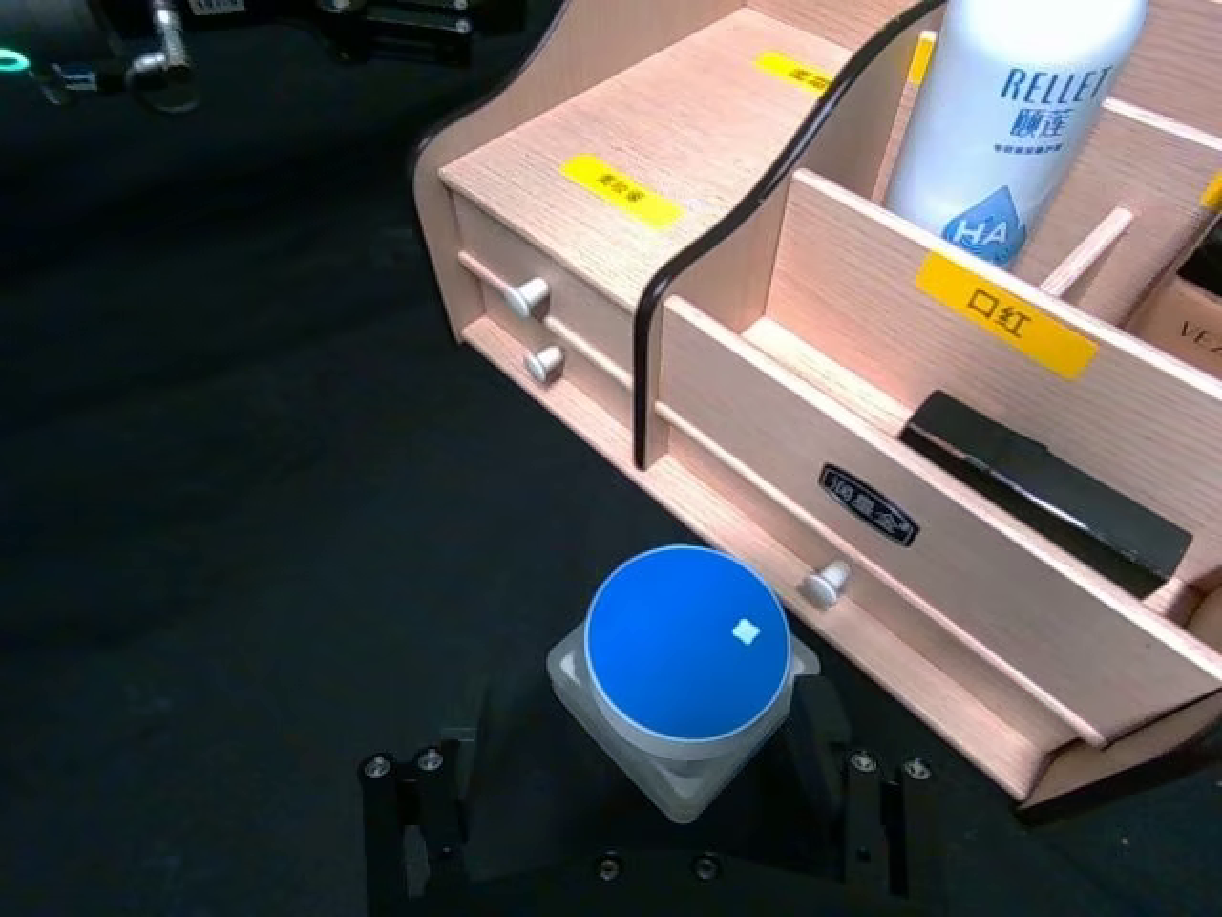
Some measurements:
Question: Set the gripper width for the round blue lid: how wide is it?
Options: 5.2 cm | 0.7 cm | 1.4 cm | 2.7 cm
Answer: 5.2 cm

Question: How far is the round blue lid from me, looking through this camera?
Options: 42.5 cm | 19.8 cm
Answer: 19.8 cm

Question: Find the depth of the bottle.
Options: 17.4 cm | 11.3 cm
Answer: 17.4 cm

